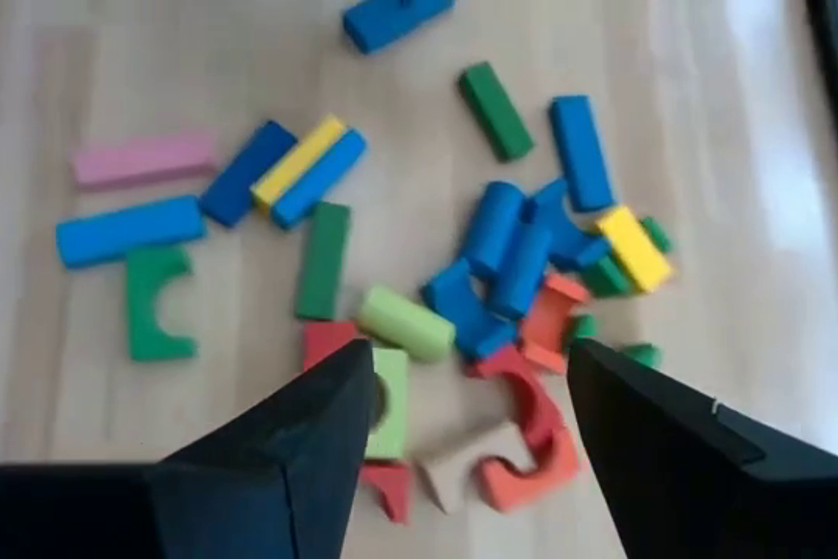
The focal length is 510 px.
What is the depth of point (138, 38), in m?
0.328
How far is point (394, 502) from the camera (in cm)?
28.1
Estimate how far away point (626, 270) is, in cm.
35.3
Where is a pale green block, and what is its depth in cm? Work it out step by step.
Location: (404, 323)
Endpoints: (396, 347), (417, 304)
Apparent size = sqrt((417 - 396)^2 + (347 - 304)^2) = 48 px
True size: about 2.9 cm
Depth = focal length * true size / apparent size = 510 * 2.9 / 48 = 30.8 cm
